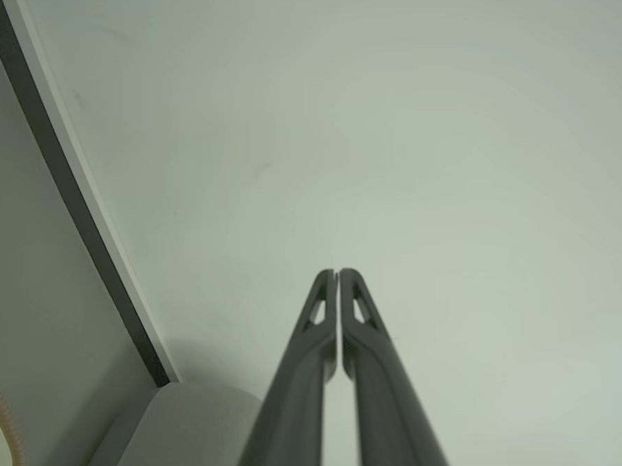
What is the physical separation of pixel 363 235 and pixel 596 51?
1.447 feet

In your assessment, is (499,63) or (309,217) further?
(309,217)

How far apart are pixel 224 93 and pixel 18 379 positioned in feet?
1.771

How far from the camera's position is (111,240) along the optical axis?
0.659m

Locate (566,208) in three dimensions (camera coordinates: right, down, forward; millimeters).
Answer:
(451, -44, 566)

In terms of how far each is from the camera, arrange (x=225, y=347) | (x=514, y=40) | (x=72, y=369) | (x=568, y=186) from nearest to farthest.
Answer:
(x=514, y=40)
(x=568, y=186)
(x=72, y=369)
(x=225, y=347)

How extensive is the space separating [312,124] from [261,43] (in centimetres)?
13.2

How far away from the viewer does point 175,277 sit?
0.701 metres

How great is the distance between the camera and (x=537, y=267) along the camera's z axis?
624 mm

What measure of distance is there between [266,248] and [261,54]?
325 mm

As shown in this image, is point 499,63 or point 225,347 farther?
point 225,347

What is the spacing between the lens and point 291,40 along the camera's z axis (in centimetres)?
48.9

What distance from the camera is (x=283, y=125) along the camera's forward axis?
1.785ft

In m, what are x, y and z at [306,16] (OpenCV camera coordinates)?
(-0.005, -0.297, 0.474)

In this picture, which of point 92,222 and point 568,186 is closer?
point 568,186

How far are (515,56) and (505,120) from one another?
3.51 inches

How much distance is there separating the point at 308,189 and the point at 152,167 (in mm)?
266

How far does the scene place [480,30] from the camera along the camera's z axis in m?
0.463

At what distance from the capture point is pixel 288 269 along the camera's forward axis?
671 millimetres

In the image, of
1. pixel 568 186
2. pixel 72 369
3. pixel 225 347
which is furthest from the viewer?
pixel 225 347

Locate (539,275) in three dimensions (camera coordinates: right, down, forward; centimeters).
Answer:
(45.1, 8.3, 63.2)

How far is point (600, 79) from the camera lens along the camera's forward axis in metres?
0.472

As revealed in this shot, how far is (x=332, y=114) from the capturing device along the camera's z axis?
1.741 feet
